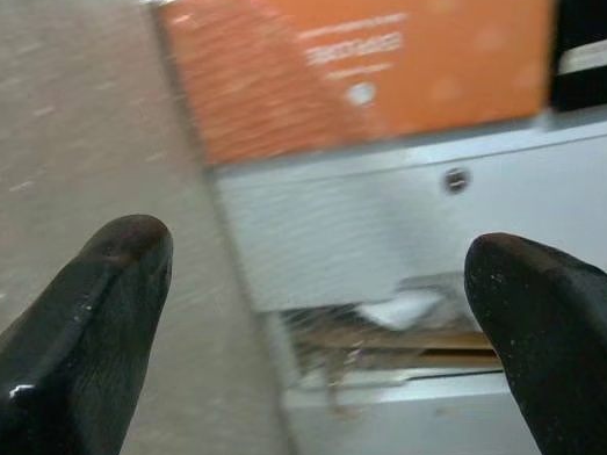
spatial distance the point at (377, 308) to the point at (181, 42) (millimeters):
297
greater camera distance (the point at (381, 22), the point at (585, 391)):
point at (381, 22)
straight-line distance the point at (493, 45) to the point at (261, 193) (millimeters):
207
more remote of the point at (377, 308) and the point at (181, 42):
point at (377, 308)
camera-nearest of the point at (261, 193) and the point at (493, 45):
point at (493, 45)
